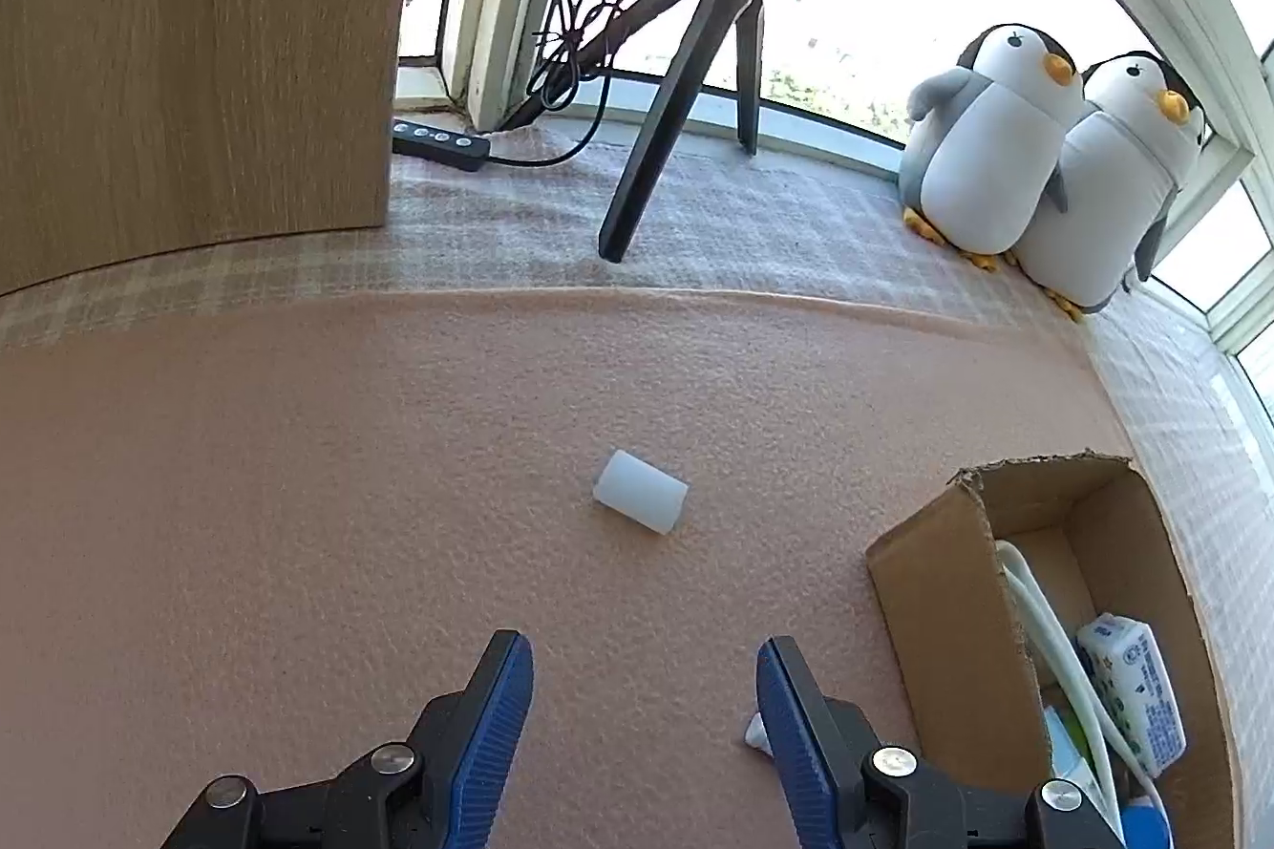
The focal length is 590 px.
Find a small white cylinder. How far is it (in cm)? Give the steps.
Pixel: (629, 483)
Edges: (602, 471), (680, 512)
Apparent size = √((680 - 602)² + (512 - 471)²) = 88 px
True size ≈ 3.2 cm
Distance from the camera = focal length · true size / apparent size = 590 · 3.2 / 88 = 21.5 cm
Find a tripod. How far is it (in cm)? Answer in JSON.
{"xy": [740, 1], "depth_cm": 22.1}
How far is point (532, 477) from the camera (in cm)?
21.2
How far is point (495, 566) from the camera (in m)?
0.191
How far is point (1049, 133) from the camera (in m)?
0.328
